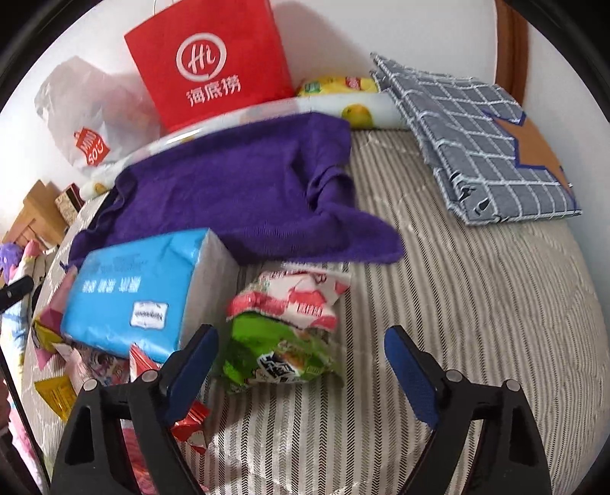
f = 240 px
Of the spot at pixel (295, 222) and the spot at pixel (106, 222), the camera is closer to the spot at pixel (295, 222).
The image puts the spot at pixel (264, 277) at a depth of 140 mm.
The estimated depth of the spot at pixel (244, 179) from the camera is 246 mm.
